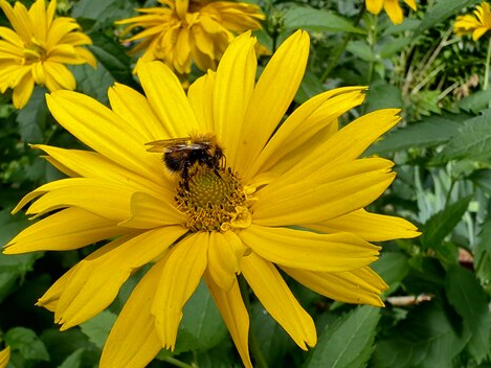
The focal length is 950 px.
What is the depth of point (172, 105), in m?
0.17
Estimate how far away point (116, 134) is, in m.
0.17
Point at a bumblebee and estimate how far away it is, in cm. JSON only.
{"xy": [188, 153], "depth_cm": 16.9}
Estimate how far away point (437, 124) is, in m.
0.22
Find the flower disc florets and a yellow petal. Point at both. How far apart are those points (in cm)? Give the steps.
Flower disc florets: pixel (213, 200), depth ≈ 17.3 cm
Yellow petal: pixel (271, 96), depth ≈ 16.7 cm
Difference across the image ≈ 2.1 cm
Depth difference = 17.3 - 16.7 = 0.6 cm
Straight-line distance = sqrt(difference across the image^2 + depth difference^2) = sqrt(2.1^2 + 0.6^2) = 2.2 cm
